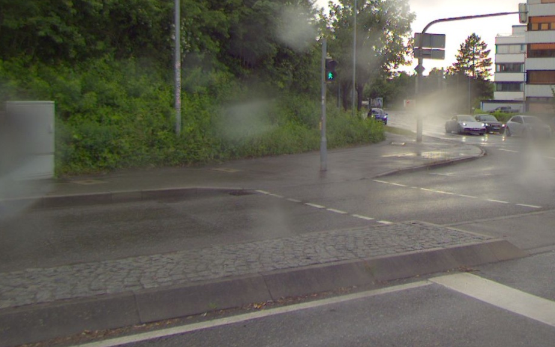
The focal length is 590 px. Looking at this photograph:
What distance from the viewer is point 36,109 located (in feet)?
40.1

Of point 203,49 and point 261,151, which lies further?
point 203,49

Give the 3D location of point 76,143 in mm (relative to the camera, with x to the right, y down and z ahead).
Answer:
(-4223, -658, 13510)

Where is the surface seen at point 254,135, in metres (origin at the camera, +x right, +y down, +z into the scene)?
(-0.66, -1.14, 18.24)

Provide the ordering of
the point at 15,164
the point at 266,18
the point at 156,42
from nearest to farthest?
1. the point at 15,164
2. the point at 156,42
3. the point at 266,18

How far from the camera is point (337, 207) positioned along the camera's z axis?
9284 millimetres

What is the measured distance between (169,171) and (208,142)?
157 centimetres

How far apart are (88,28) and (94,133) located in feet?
17.9

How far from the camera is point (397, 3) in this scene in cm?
4901

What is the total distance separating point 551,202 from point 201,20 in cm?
1429

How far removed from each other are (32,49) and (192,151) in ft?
17.1

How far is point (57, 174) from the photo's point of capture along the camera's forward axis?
507 inches

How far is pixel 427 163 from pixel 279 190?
654 centimetres

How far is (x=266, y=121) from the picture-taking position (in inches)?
723

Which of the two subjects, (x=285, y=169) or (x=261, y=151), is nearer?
(x=285, y=169)

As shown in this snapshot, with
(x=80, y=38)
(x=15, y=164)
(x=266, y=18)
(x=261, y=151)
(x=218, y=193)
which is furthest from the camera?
(x=266, y=18)

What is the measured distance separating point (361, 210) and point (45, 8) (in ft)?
33.6

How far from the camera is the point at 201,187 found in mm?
11375

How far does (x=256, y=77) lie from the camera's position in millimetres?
24861

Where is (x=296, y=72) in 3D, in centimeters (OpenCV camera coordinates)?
(93, -458, 2796)

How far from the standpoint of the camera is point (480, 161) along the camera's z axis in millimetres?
17243

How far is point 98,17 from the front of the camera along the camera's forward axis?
1749cm

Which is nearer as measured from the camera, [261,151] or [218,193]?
[218,193]
